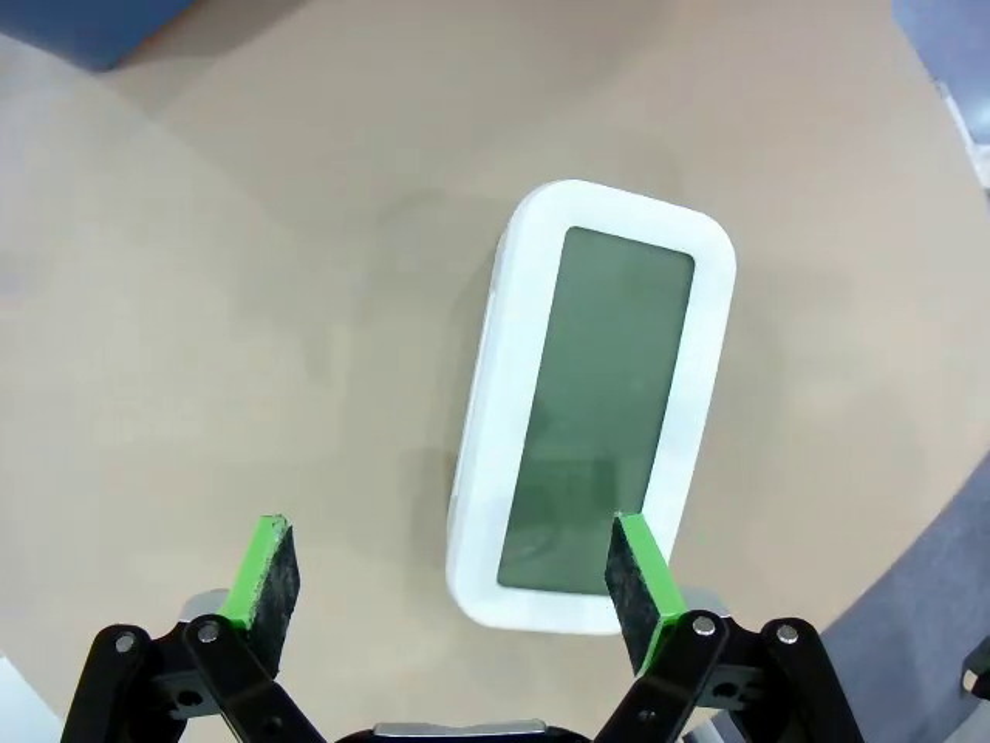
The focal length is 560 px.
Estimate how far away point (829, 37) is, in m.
0.20
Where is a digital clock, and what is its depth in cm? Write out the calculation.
Pixel: (596, 403)
Opposite edges: (472, 391), (700, 434)
Apparent span = √((700 - 472)² + (434 - 391)²) = 232 px
True span ≈ 7.1 cm
Depth = focal length · true span / apparent span = 560 · 7.1 / 232 = 17.1 cm
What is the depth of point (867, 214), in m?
0.21
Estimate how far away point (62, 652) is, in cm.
20.0
